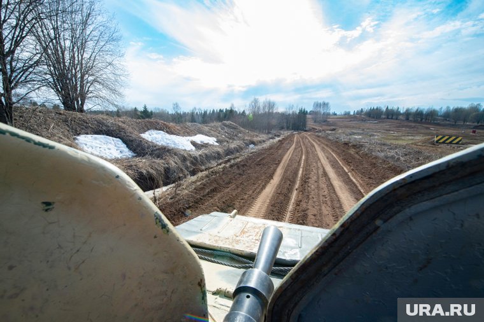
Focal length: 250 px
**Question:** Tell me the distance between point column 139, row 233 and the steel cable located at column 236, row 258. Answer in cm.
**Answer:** approximately 119.7cm

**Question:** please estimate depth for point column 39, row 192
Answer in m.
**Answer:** approximately 1.230m

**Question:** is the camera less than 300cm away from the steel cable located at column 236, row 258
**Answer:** yep

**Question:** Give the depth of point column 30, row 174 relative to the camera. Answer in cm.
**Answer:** approximately 122.5cm

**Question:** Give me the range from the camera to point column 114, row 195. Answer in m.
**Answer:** approximately 1.326m

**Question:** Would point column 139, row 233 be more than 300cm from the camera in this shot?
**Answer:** nope

